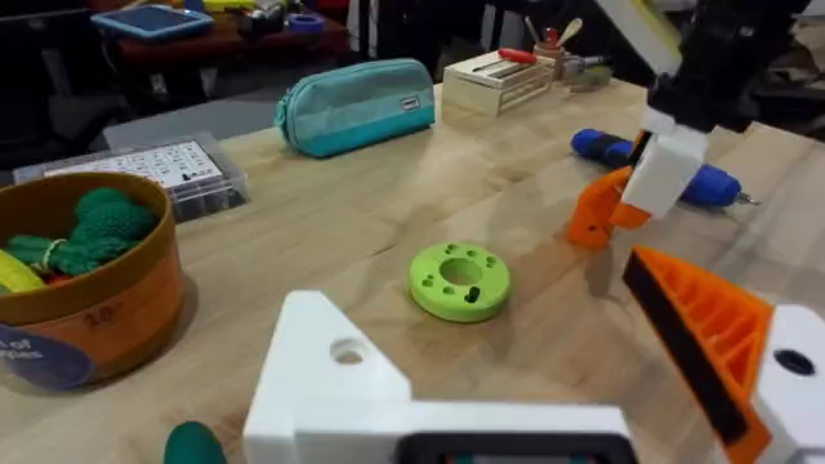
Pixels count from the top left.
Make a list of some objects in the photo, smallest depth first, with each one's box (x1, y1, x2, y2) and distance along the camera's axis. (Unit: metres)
- brown bowl: [0, 173, 183, 389], 0.295 m
- green round disc: [409, 242, 510, 322], 0.422 m
- blue screwdriver: [571, 129, 759, 208], 0.541 m
- teal pencil case: [275, 59, 434, 159], 0.590 m
- wooden box: [442, 52, 553, 116], 0.740 m
- blue tablet: [92, 5, 214, 41], 1.225 m
- blue tape roll: [287, 14, 324, 32], 1.441 m

